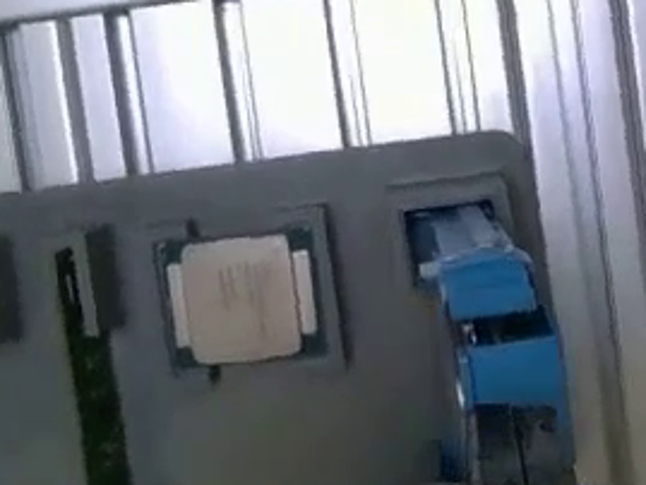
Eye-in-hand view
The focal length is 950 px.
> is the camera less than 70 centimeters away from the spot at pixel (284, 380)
Yes
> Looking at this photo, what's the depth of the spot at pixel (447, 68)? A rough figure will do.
About 33 centimeters
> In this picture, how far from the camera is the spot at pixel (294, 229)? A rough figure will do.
About 33 centimeters
